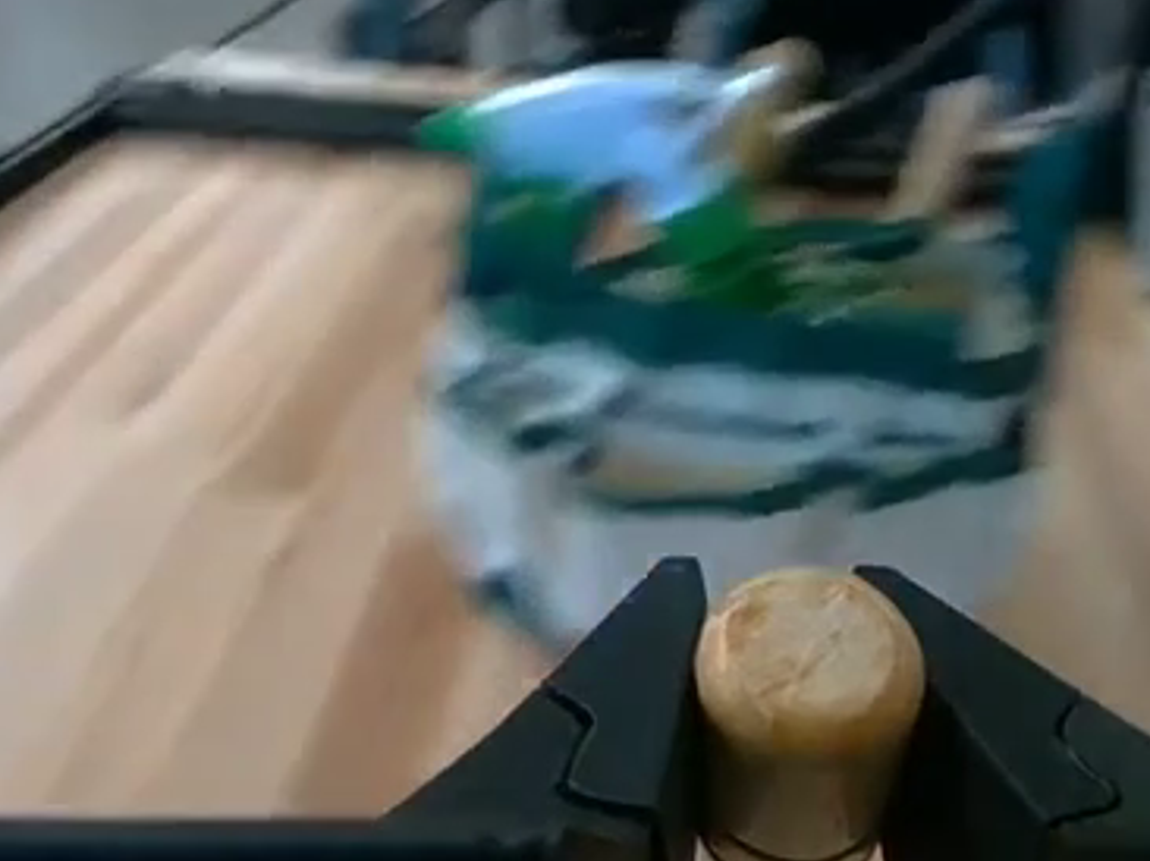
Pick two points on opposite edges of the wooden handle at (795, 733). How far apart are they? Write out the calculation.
Real span ≈ 1.6 cm
Opposite edges: (711, 733), (906, 733)
Span in pixels = 906 − 711 = 195 px
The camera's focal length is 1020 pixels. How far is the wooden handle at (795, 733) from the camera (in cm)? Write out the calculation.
Depth = focal length × real span / span in pixels = 1020 × 1.6 / 195 = 8.4 cm
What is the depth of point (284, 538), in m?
0.425
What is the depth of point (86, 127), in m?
0.732
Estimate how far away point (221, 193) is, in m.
0.697
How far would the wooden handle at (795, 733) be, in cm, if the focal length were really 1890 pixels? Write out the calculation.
Depth = focal length × real span / span in pixels = 1890 × 1.6 / 195 = 15.5 cm
